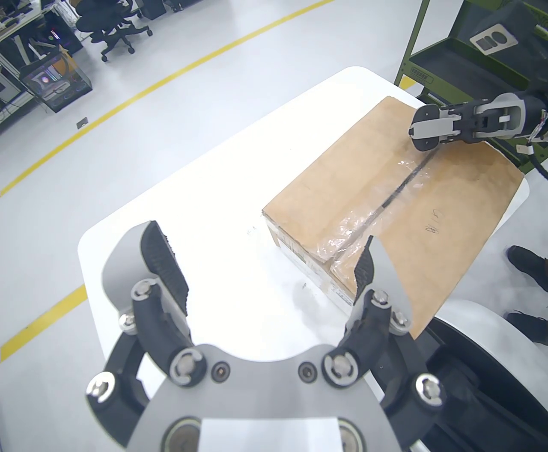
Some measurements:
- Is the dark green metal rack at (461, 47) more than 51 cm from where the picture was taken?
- yes
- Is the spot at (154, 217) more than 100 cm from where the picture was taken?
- no
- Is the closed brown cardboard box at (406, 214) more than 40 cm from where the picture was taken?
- no
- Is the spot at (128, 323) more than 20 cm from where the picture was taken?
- no
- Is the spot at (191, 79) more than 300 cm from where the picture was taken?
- no
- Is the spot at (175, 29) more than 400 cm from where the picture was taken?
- no
